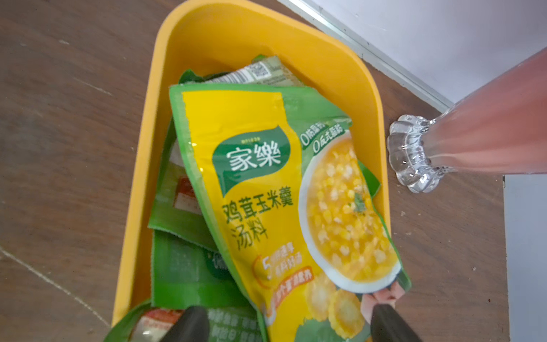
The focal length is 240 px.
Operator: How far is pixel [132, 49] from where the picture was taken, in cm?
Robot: Around 19.9 centimeters.
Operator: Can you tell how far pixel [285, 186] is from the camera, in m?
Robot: 0.137 meters.
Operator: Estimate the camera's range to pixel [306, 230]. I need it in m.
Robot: Estimated at 0.137 meters.
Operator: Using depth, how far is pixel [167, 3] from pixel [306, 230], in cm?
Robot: Just about 22.1 centimeters.
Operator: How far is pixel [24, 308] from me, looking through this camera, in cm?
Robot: Close to 14.2 centimeters.
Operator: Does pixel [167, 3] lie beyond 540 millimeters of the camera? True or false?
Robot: False
